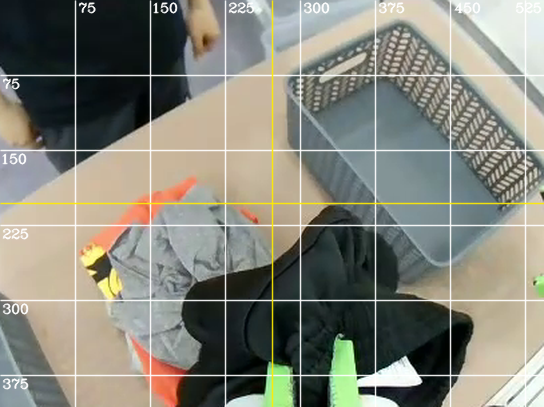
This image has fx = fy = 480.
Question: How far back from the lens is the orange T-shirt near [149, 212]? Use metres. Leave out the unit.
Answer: 0.561

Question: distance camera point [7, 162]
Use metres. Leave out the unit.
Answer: 1.609

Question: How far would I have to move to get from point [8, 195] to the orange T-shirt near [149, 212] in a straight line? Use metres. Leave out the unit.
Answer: 1.280

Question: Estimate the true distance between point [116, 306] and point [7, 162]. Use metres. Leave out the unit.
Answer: 1.406

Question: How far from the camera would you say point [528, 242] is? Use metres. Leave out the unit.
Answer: 0.642

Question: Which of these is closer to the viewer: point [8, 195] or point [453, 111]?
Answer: point [453, 111]

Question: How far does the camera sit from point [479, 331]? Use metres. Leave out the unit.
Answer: 0.589

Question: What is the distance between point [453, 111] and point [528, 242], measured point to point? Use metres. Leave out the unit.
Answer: 0.223

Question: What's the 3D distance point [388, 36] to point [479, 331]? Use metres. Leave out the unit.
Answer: 0.427

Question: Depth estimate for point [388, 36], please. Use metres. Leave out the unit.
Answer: 0.646

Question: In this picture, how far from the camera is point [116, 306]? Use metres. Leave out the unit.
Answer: 0.494

